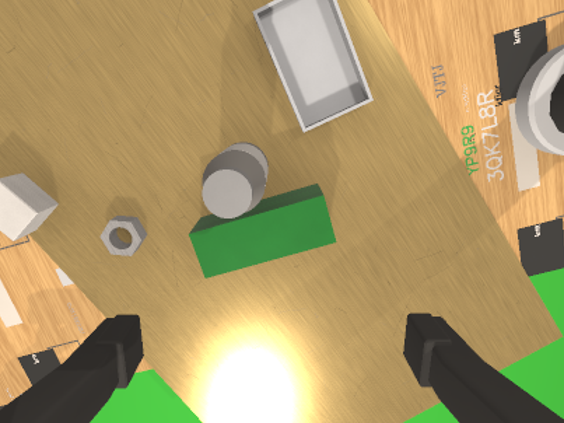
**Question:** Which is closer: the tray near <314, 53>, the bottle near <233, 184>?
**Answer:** The bottle is in front.

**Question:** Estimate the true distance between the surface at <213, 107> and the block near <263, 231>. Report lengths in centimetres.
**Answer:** 12 cm or so.

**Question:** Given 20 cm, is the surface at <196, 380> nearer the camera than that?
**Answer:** no

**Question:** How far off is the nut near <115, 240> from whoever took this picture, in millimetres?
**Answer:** 355 mm.

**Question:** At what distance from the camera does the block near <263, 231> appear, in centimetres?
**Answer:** Somewhere near 31 cm.

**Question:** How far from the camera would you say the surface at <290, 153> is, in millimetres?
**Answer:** Maybe 345 mm.

